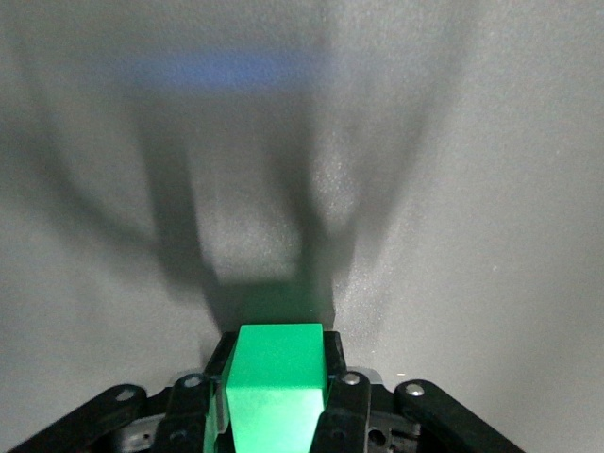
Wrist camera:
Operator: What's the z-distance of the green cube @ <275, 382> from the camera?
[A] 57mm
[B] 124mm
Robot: B
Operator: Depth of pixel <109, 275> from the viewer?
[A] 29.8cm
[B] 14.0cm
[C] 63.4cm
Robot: B
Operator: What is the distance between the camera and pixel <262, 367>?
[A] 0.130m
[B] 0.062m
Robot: A
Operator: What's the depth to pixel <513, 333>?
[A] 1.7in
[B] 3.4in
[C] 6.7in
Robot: C
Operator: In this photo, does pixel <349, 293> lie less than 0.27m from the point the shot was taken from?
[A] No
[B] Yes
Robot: B
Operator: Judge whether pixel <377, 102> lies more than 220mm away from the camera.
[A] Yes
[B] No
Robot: B
